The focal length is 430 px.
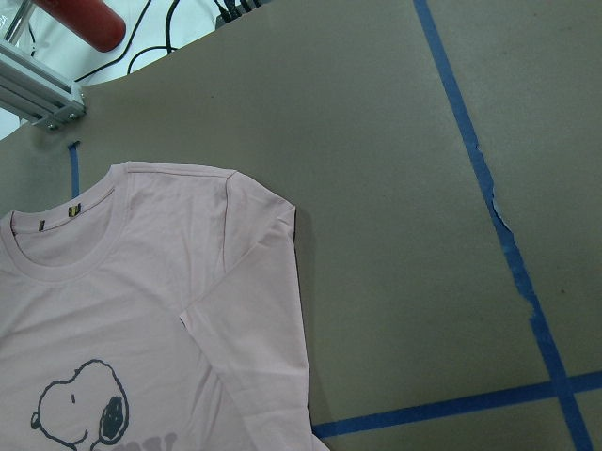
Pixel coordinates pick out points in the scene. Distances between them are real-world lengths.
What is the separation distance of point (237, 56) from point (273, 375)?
312 millimetres

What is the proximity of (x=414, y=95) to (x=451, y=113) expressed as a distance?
36mm

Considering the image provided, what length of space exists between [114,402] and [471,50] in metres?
0.440

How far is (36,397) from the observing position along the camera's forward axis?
436 mm

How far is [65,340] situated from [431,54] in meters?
0.442

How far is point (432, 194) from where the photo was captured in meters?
0.340

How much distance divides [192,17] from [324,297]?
0.482 meters

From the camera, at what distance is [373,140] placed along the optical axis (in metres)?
0.369

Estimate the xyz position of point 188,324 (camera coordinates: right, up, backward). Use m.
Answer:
(-0.102, -0.090, -0.390)

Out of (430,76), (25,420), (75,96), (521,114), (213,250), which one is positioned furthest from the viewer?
(75,96)

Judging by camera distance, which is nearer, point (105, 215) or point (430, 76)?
point (430, 76)

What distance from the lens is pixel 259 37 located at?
441mm

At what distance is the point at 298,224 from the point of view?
377mm

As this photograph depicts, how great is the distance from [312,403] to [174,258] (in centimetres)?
18.5

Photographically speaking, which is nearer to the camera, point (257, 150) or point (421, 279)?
point (421, 279)

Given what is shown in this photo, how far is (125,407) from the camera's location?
1.297ft

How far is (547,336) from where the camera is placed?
0.289m

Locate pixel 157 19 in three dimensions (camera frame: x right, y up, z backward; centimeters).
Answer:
(-21.9, 31.1, -65.8)

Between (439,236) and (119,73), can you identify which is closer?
(439,236)

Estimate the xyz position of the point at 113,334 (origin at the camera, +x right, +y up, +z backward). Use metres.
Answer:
(-0.182, -0.106, -0.419)

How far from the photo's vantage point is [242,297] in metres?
0.378

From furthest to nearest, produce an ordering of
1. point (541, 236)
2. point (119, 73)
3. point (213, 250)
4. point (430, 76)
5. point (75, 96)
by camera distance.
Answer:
1. point (119, 73)
2. point (75, 96)
3. point (213, 250)
4. point (430, 76)
5. point (541, 236)

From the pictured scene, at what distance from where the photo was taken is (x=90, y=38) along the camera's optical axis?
658mm
